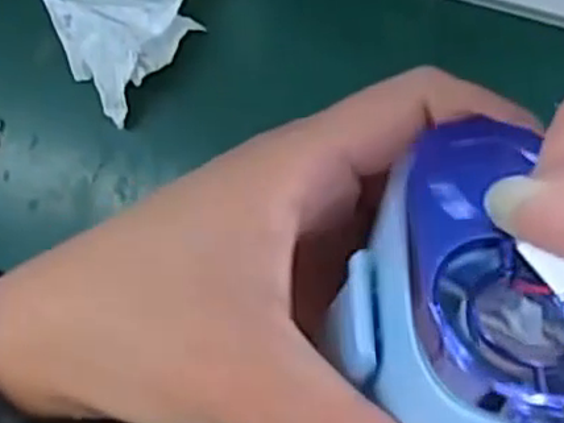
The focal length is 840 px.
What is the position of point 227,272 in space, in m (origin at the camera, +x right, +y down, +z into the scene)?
(-0.012, 0.013, 0.185)

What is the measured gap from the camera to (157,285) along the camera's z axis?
190 millimetres

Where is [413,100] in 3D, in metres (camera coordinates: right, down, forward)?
(0.030, -0.026, 0.200)

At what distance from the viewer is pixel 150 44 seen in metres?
0.539

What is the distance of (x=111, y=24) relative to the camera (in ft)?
1.741

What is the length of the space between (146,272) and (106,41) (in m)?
0.374

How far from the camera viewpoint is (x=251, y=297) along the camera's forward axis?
0.598ft

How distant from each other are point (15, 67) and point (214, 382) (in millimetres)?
464

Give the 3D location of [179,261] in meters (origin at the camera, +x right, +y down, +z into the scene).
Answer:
(-0.023, 0.011, 0.190)

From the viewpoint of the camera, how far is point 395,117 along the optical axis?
19.9 centimetres

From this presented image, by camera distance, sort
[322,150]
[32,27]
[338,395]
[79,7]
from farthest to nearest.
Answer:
1. [32,27]
2. [79,7]
3. [322,150]
4. [338,395]

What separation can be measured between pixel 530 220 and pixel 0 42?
0.519 m

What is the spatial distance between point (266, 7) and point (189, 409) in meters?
0.431

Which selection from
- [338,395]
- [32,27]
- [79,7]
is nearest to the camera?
[338,395]

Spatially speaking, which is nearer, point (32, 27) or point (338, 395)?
point (338, 395)

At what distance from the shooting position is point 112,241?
0.666 feet

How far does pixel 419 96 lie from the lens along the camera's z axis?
20.0 centimetres

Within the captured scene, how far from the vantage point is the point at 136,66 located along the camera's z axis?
53.3cm

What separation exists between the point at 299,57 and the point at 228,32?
0.172 ft

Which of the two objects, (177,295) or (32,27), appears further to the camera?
(32,27)

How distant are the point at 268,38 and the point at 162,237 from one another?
40.2cm

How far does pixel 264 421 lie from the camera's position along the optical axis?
17.3 cm
